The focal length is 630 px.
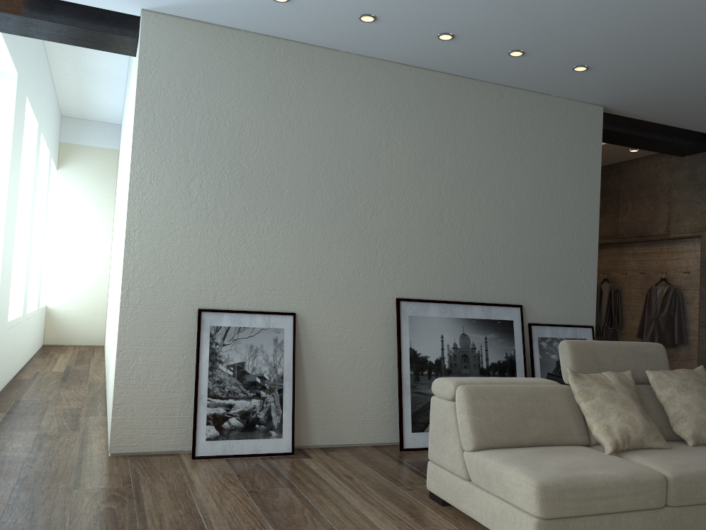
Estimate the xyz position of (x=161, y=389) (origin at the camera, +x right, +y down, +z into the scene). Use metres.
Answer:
(-1.30, 0.84, 4.26)

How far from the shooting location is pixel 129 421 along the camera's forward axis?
13.7 ft

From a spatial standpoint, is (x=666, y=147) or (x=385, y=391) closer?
(x=385, y=391)

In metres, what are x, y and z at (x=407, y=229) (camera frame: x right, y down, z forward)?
(0.43, -0.28, 4.98)

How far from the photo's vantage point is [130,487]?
351 cm

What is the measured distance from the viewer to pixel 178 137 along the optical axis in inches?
171

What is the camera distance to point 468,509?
3.20 metres

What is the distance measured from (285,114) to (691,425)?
3.33 metres

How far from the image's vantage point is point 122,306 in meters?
4.18

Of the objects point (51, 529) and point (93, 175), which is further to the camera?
point (93, 175)

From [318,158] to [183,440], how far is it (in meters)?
2.23

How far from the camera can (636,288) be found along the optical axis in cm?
764

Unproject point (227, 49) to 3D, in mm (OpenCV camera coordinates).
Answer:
(-892, -1537, 4485)

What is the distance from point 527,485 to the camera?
277 centimetres

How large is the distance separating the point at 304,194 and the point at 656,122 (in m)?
3.76

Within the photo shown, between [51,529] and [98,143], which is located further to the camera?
[98,143]

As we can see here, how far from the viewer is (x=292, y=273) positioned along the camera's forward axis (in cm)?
462

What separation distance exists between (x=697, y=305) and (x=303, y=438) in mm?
4750

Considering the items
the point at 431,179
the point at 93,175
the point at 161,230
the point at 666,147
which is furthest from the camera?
the point at 93,175

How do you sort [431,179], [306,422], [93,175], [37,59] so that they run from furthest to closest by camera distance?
[93,175]
[37,59]
[431,179]
[306,422]

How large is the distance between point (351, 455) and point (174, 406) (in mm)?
1287

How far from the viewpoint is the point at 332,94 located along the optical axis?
477 centimetres

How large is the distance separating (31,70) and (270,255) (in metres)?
4.06
